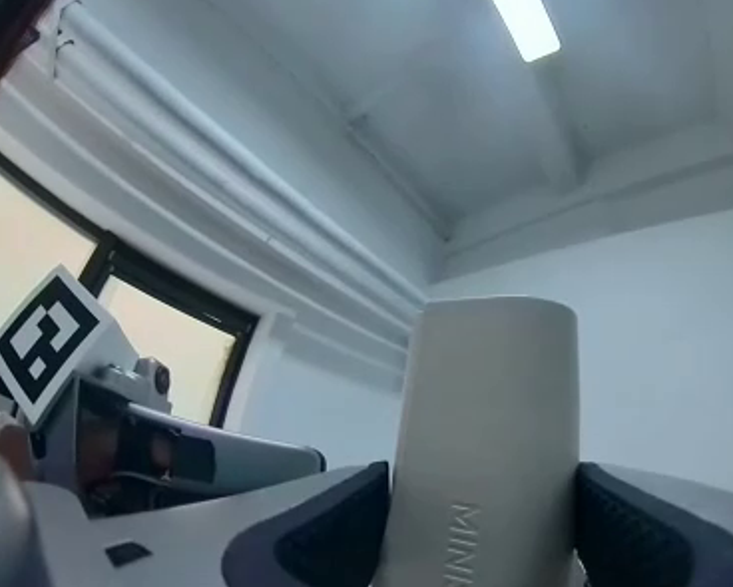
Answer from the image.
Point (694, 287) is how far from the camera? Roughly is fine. 103cm
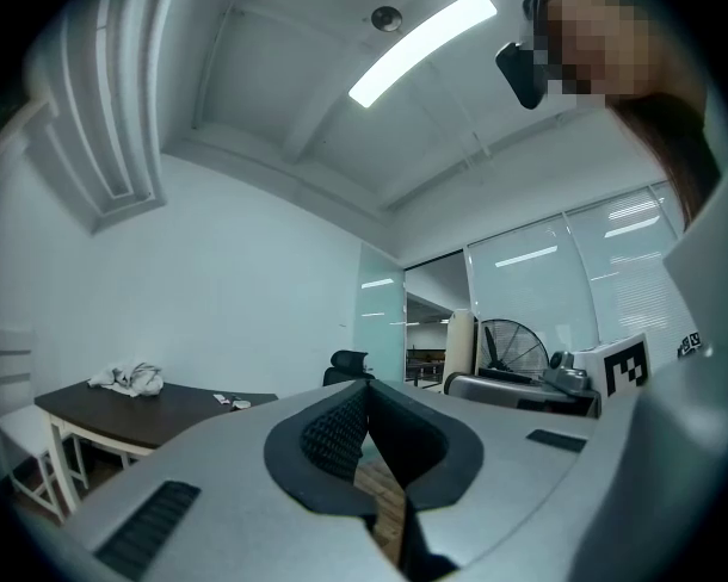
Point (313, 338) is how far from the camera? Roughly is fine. 174cm
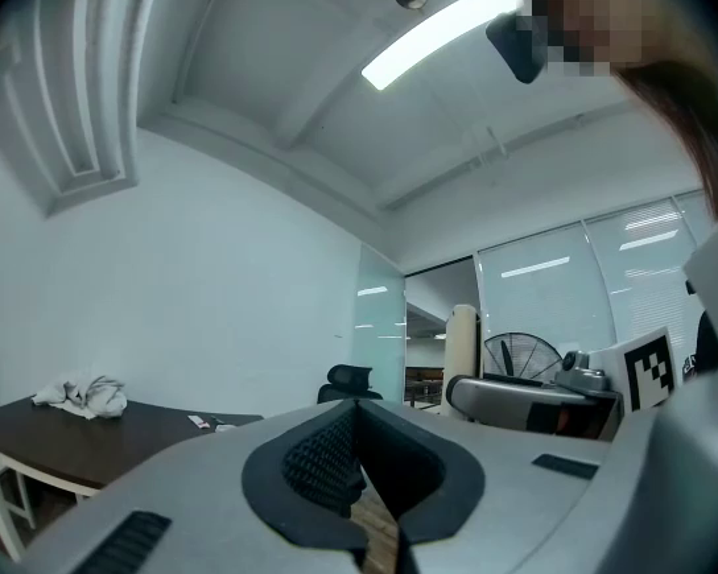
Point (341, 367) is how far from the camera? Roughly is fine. 148cm
